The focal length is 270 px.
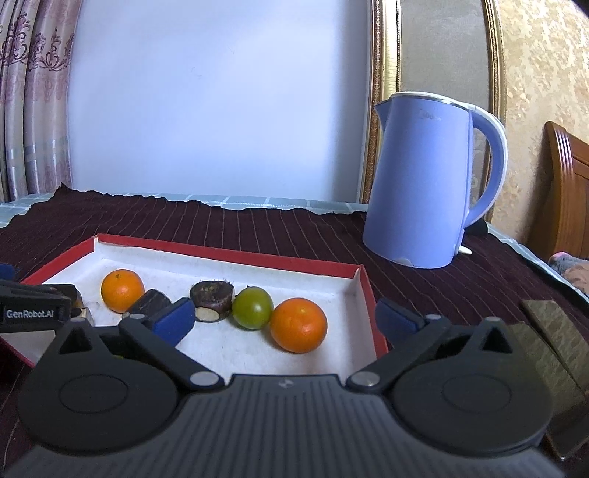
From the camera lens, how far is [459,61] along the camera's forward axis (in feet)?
1.723

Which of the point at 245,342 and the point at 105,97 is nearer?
the point at 245,342

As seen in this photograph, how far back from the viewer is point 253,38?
682 mm

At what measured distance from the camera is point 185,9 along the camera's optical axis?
0.654 m

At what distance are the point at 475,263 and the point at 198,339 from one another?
0.394 m

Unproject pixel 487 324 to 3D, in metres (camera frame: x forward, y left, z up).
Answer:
(0.069, -0.066, -0.030)

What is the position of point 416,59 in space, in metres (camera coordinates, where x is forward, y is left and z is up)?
(0.555, -0.343, 0.462)

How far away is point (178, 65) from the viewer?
738 mm

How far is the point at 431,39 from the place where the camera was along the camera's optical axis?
1.710 feet

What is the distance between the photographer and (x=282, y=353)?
19.2cm

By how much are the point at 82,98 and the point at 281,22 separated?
866 mm

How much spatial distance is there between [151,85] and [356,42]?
0.690m

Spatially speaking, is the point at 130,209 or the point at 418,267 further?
the point at 130,209

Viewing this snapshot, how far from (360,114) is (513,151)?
51.3cm

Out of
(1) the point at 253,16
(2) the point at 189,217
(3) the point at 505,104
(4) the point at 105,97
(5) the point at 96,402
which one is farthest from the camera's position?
(4) the point at 105,97

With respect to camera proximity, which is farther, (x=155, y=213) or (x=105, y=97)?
(x=105, y=97)

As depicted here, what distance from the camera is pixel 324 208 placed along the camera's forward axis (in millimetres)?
571

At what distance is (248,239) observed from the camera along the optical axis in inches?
15.41

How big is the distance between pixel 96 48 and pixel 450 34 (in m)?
1.278

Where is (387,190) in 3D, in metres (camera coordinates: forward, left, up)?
(0.353, -0.139, 0.060)

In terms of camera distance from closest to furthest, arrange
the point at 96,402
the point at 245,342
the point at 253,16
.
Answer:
the point at 96,402 → the point at 245,342 → the point at 253,16

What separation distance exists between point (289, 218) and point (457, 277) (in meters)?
0.292

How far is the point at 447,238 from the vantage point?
333mm
